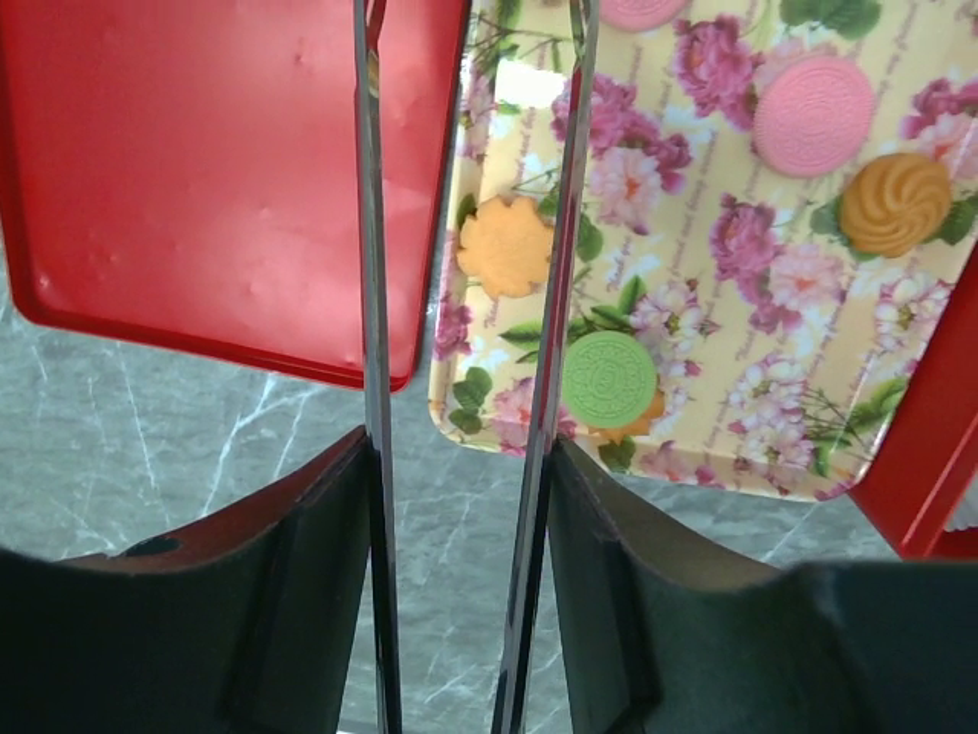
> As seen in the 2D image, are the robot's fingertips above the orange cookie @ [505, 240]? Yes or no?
No.
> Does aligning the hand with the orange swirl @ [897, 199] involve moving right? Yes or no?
Yes.
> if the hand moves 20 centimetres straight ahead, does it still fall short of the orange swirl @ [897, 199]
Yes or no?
No.
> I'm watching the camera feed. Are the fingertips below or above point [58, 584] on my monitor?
Above.
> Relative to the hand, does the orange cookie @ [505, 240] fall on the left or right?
Right.
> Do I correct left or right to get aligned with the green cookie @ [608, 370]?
Right.
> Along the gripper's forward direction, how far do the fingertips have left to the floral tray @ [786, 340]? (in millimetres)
About 106 millimetres.
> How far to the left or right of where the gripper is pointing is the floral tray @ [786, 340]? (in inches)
Right by 5.6 inches.
